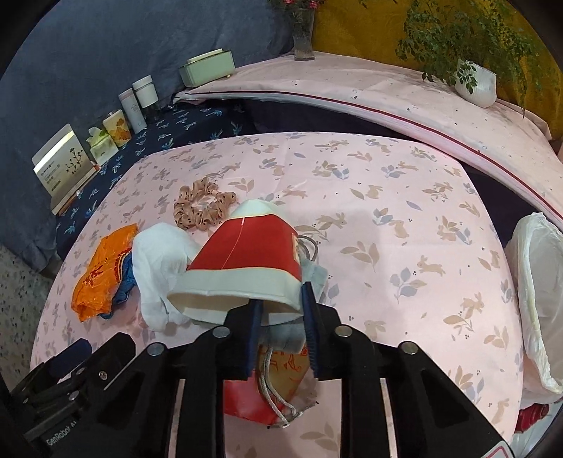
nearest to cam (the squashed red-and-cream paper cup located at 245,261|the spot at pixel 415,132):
the squashed red-and-cream paper cup located at 245,261
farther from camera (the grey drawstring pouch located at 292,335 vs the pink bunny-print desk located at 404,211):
the pink bunny-print desk
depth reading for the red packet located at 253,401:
10.4 cm
